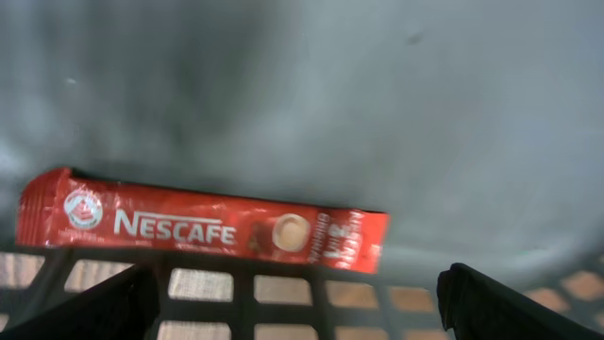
Tell me whether the red Nescafe sachet at (204, 231) is left or right of the end effector.
=> left
What depth would a depth sensor at the camera report for the red Nescafe sachet at (204, 231), in inches? Roughly is fine. Digits only.
=> 5
